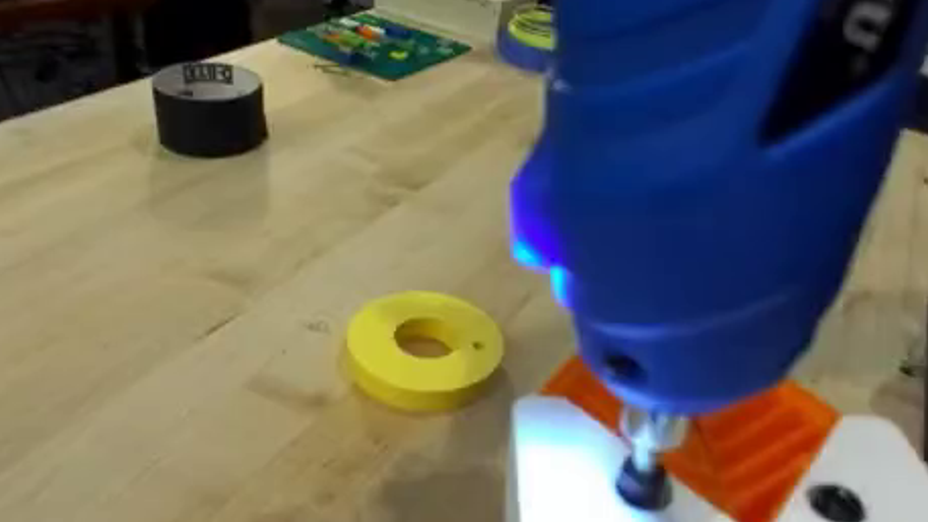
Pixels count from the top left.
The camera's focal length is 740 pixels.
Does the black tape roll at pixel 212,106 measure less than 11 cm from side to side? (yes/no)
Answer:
yes
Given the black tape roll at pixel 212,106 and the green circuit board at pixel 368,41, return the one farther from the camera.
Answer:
the green circuit board
